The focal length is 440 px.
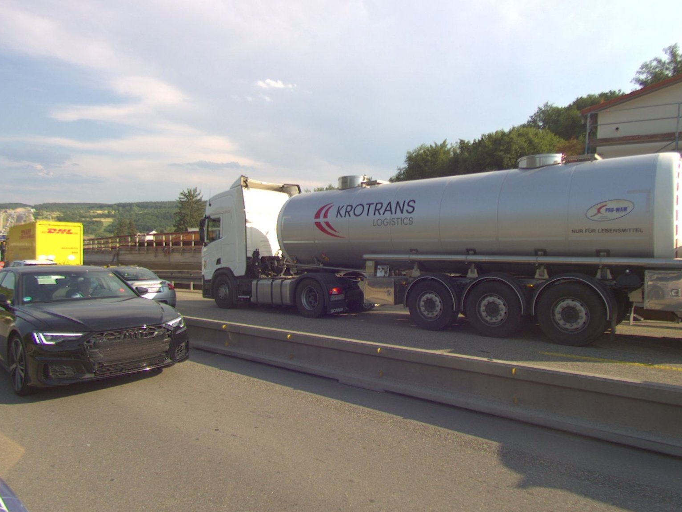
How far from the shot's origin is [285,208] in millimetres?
14727

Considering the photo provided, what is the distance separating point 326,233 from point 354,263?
1.01 m

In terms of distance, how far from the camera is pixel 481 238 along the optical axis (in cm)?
853

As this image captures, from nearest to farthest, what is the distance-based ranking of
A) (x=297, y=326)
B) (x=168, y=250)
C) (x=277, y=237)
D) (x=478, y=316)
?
(x=297, y=326) < (x=478, y=316) < (x=277, y=237) < (x=168, y=250)

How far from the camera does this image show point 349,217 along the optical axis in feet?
34.7

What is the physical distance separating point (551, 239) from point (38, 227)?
96.1 ft

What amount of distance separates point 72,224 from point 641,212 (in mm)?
30531

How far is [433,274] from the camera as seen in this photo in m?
10.9

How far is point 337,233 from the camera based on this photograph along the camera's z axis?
10851 millimetres

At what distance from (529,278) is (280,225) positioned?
21.1 feet

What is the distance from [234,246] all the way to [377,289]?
5.26 meters

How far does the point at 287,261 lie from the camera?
42.3 ft

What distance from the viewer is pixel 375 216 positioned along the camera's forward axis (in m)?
10.1

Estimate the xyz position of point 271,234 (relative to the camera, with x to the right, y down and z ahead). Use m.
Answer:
(-2.23, -0.65, 14.03)

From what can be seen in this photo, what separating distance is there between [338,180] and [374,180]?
1.01 m

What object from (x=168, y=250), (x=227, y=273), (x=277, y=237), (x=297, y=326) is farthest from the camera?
(x=168, y=250)

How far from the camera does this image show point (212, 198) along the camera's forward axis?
555 inches

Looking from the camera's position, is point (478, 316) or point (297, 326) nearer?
point (297, 326)

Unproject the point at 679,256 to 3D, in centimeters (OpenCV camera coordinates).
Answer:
(515, 0, 678)

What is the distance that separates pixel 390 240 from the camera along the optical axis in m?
9.86

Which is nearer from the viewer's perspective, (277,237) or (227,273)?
(277,237)

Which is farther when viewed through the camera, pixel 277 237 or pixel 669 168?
pixel 277 237

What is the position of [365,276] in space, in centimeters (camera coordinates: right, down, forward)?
(68, 55, 1231)
